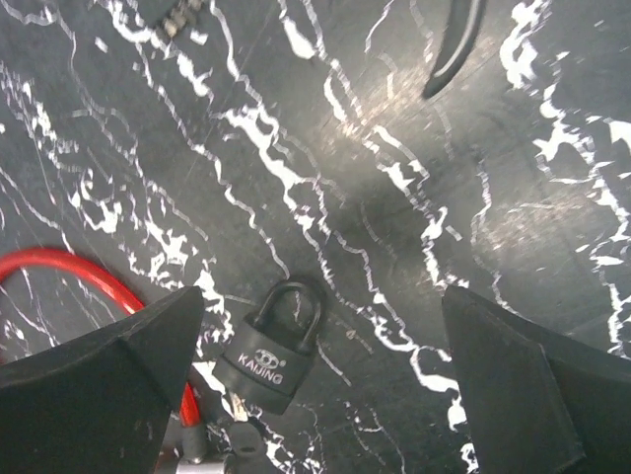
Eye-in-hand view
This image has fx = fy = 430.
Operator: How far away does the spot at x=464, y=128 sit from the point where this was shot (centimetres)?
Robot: 24.6
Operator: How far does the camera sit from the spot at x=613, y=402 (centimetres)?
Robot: 6.0
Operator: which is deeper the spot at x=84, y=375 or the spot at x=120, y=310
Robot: spot at x=120, y=310
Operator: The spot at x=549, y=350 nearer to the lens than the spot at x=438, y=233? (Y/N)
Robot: Y
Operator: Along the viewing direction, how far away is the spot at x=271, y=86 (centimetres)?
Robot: 26.5
